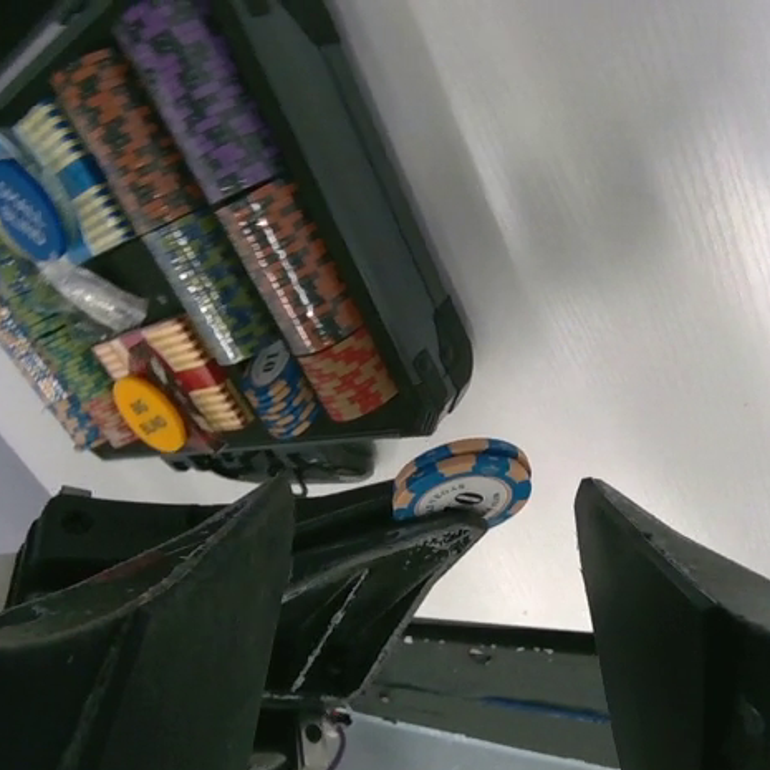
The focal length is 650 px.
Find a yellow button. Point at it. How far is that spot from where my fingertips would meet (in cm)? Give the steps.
Where the fingertips would meet: at (435, 491), depth ≈ 14.9 cm
Yellow button: at (151, 414), depth ≈ 35.1 cm
Ahead = object depth - fingertip depth = 35.1 - 14.9 = 20.2 cm
Right of the fingertips ≈ -16.0 cm
Down from the fingertips ≈ -1.4 cm
Straight-line distance = √(ahead² + right² + down²) = √(20.2² + (-16.0)² + (-1.4)²) = 25.8 cm
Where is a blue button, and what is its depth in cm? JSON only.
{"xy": [27, 211], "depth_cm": 30.1}
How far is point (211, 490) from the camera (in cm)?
52.9
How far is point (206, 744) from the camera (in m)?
0.09
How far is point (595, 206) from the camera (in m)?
0.25
